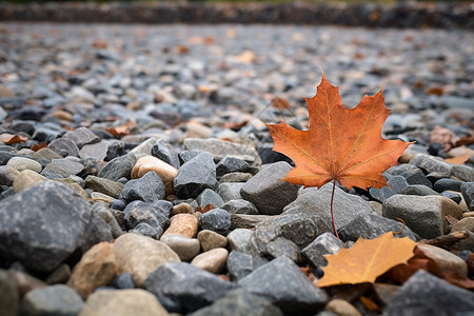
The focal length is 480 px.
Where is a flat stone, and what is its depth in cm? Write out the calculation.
Pixel: (422, 213)
Opposite edges: (383, 206), (460, 217)
Size in the image = sqrt((460 - 383)^2 + (217 - 206)^2) = 78 px
Real size: about 5.6 cm
Depth = focal length * real size / size in the image = 480 * 5.6 / 78 = 34.5 cm
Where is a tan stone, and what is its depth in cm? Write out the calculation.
Pixel: (141, 255)
Opposite edges: (114, 252), (179, 259)
Size in the image = sqrt((179 - 114)^2 + (259 - 252)^2) = 65 px
Real size: about 4.1 cm
Depth = focal length * real size / size in the image = 480 * 4.1 / 65 = 30.3 cm
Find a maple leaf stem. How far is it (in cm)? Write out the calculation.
Pixel: (333, 211)
Opposite edges: (334, 178), (337, 238)
Size in the image = sqrt((337 - 334)^2 + (238 - 178)^2) = 60 px
Real size: about 4.2 cm
Depth = focal length * real size / size in the image = 480 * 4.2 / 60 = 33.6 cm
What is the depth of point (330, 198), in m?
0.37
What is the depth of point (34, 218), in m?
0.28
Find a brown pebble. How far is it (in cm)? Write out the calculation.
Pixel: (157, 169)
Opposite edges: (136, 162), (173, 179)
Size in the image = sqrt((173 - 136)^2 + (179 - 162)^2) = 41 px
Real size: about 3.3 cm
Depth = focal length * real size / size in the image = 480 * 3.3 / 41 = 38.6 cm
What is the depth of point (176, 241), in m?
0.32
